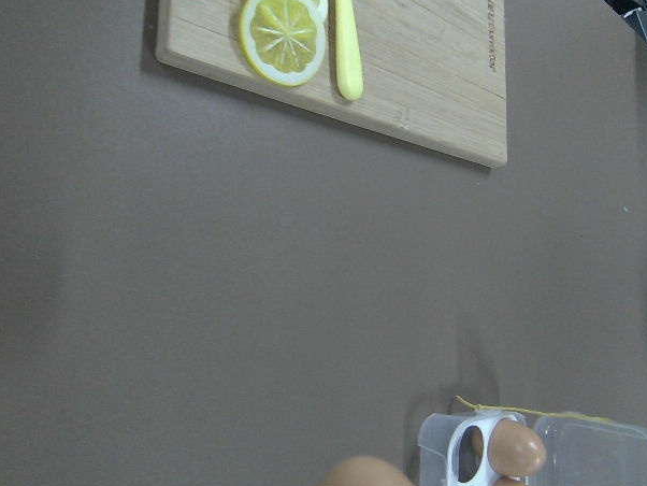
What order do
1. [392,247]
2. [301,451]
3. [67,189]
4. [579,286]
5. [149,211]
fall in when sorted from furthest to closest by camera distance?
[579,286] > [392,247] > [301,451] > [149,211] > [67,189]

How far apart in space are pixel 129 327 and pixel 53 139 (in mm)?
103

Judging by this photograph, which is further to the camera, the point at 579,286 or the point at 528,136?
the point at 579,286

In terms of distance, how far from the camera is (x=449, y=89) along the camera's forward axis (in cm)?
42.8

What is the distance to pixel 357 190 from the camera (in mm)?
376

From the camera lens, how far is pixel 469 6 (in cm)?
45.3

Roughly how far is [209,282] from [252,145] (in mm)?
92

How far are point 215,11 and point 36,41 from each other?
0.100 meters

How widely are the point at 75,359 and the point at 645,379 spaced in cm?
72.8

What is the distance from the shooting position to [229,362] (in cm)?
29.9

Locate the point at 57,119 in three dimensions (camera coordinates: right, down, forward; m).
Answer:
(-0.133, -0.062, 0.252)

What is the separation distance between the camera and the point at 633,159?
0.717 metres

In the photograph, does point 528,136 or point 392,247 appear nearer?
point 392,247

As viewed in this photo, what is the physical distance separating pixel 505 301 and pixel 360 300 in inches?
7.56

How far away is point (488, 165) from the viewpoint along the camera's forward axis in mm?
475

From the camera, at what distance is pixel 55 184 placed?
0.816ft

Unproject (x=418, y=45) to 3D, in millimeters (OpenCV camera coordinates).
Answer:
(77, -159, 406)

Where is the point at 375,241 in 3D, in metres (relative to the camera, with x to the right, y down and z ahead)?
(0.040, -0.001, 0.383)

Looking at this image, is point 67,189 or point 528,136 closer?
point 67,189

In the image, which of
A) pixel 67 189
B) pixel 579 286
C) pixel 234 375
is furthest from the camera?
pixel 579 286

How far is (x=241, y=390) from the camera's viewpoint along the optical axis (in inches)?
11.90

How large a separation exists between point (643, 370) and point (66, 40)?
764 mm

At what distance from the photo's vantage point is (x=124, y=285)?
265 millimetres
